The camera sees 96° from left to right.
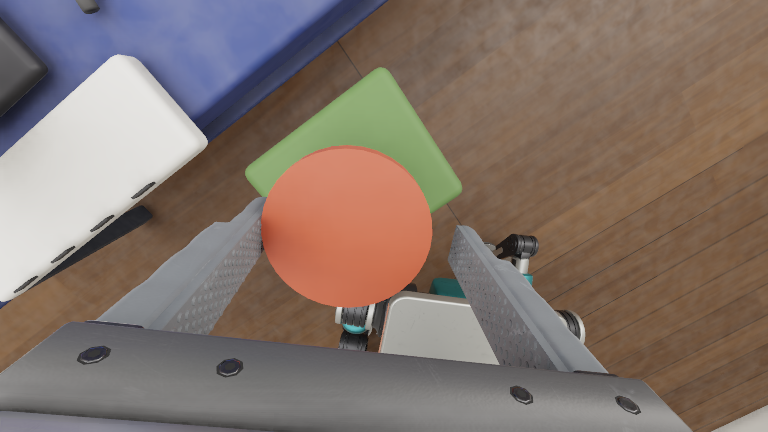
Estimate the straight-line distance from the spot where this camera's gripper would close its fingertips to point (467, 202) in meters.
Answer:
0.960

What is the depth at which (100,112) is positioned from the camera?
0.905 ft

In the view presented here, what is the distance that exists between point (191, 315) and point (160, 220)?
1.191 m

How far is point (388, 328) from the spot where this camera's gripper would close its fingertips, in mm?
502

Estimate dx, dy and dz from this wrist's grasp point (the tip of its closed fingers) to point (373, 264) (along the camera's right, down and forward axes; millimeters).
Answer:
(6, 17, -26)

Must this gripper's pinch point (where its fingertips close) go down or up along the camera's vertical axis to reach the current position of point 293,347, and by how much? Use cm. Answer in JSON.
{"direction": "down", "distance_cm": 1.9}

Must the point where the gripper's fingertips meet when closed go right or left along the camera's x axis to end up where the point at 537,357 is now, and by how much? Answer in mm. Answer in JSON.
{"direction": "right", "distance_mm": 59}

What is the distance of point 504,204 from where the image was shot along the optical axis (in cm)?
113.1

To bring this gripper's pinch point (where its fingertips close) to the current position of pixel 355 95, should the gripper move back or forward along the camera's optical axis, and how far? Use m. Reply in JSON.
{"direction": "forward", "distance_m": 0.049}

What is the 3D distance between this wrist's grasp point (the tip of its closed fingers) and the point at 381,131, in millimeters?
94

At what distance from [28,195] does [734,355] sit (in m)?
2.089

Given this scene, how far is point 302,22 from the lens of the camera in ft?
0.939

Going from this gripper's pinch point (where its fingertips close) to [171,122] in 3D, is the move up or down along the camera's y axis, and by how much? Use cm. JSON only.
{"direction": "up", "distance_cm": 8.4}

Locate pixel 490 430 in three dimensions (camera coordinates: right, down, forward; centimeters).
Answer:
(1.9, 3.9, 6.2)

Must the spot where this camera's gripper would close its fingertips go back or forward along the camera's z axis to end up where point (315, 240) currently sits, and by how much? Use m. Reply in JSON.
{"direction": "back", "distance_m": 0.032}

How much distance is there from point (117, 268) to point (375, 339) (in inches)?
35.69

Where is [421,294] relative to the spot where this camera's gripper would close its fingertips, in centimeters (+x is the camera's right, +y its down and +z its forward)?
(8.3, 14.1, 45.4)

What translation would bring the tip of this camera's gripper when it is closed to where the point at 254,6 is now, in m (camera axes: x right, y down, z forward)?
(-0.093, -0.178, 0.073)

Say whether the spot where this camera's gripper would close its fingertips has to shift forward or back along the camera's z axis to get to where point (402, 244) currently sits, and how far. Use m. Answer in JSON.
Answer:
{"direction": "back", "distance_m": 0.029}

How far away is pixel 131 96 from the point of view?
0.273 metres
